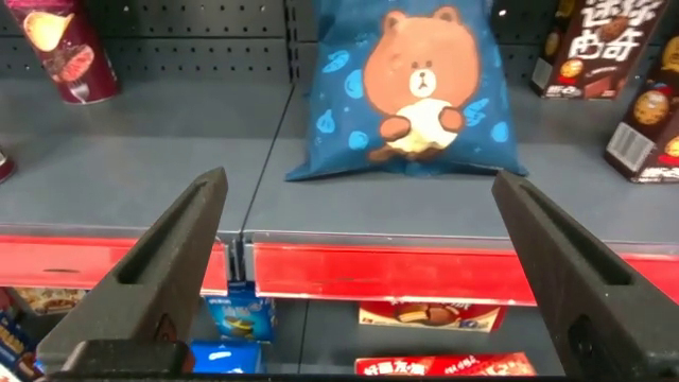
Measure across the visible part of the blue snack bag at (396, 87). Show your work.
Physical size ~ 13.7 cm
Endpoints: (312, 90), (505, 85)
Apparent size = sqrt((505 - 312)**2 + (90 - 85)**2) = 193 px
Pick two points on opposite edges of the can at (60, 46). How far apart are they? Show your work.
Physical size ~ 6.7 cm
Endpoints: (40, 59), (92, 28)
Apparent size = sqrt((92 - 40)**2 + (59 - 28)**2) = 61 px
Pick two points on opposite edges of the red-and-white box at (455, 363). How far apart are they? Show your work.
Physical size ~ 23.4 cm
Endpoints: (354, 365), (529, 363)
Apparent size = sqrt((529 - 354)**2 + (365 - 363)**2) = 175 px
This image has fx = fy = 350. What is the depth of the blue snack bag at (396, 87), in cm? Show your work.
Depth = focal length * physical size / apparent size = 350 * 13.7 / 193 = 24.8 cm
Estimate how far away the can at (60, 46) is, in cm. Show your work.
Depth = focal length * physical size / apparent size = 350 * 6.7 / 61 = 38.4 cm
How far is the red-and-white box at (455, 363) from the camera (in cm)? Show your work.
Depth = focal length * physical size / apparent size = 350 * 23.4 / 175 = 46.8 cm
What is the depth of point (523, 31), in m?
0.403
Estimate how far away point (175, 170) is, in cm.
30.3
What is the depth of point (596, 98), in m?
0.403
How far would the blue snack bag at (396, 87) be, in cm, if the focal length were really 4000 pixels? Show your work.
Depth = focal length * physical size / apparent size = 4000 * 13.7 / 193 = 283.9 cm
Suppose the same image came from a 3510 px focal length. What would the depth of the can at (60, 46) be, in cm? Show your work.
Depth = focal length * physical size / apparent size = 3510 * 6.7 / 61 = 385.5 cm
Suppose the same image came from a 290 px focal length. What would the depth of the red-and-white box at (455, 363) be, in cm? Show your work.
Depth = focal length * physical size / apparent size = 290 * 23.4 / 175 = 38.8 cm
